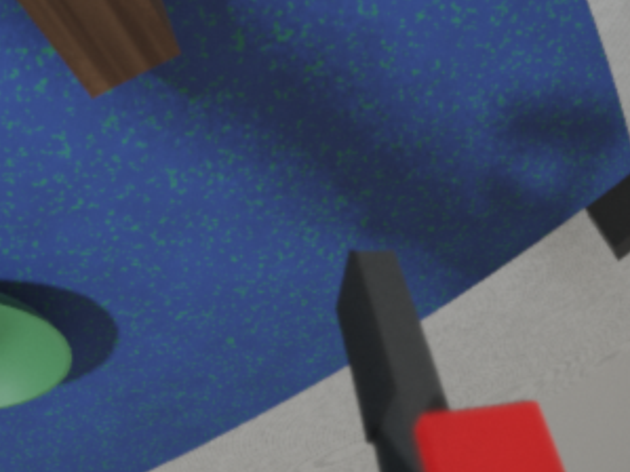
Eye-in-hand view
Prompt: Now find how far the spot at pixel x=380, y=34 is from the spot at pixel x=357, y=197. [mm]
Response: roughly 113 mm

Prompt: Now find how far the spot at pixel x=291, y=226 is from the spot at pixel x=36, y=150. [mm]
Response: roughly 159 mm

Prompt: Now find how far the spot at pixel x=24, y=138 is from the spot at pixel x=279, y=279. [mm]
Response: roughly 201 mm

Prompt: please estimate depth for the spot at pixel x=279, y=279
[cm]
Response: 41.3 cm from the camera.

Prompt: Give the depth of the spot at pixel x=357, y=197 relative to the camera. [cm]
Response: Its depth is about 37.2 cm.

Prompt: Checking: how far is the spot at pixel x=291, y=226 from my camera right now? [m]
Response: The spot at pixel x=291, y=226 sits about 0.373 m away.

